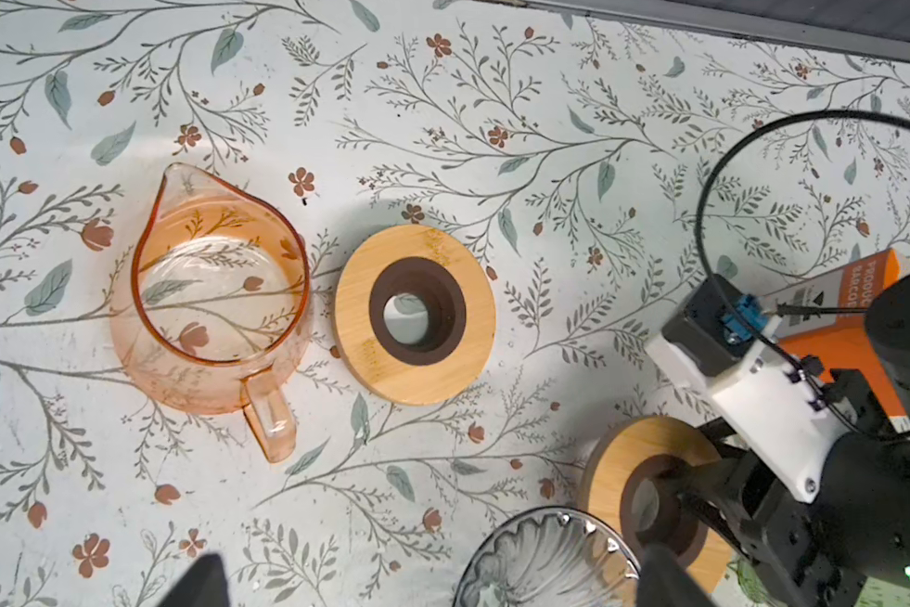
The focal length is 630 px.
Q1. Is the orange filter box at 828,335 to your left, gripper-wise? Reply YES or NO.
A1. NO

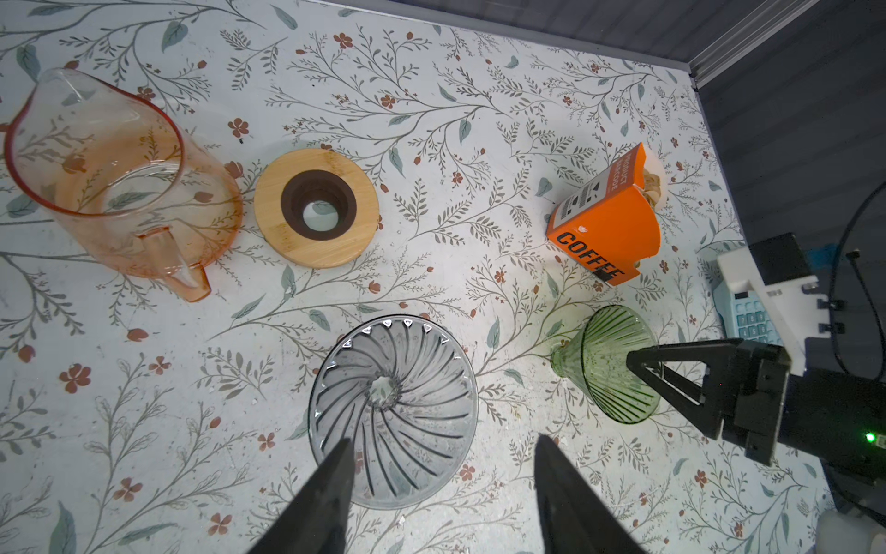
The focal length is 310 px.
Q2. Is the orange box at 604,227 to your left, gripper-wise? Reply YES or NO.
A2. NO

